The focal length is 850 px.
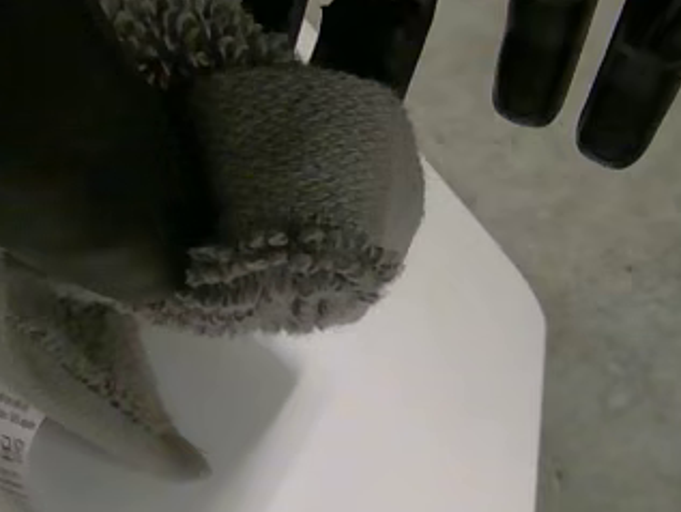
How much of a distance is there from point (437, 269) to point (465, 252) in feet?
0.25

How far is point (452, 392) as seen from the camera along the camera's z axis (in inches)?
17.52

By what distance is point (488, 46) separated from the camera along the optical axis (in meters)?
0.65

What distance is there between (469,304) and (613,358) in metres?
0.22

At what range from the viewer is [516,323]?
59.7cm

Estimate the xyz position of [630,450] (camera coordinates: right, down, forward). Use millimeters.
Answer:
(248, 167, 728)

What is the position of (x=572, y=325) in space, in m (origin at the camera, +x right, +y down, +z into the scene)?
(0.189, 0.058, 0.705)

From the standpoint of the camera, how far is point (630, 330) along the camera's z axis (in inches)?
27.34

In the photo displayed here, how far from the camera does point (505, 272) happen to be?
64.9 centimetres

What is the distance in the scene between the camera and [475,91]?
2.181ft

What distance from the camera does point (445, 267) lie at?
548 mm

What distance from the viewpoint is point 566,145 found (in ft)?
2.17

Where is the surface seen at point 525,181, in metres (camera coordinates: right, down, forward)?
(0.142, -0.056, 0.678)

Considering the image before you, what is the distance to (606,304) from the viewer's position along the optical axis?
0.69 m
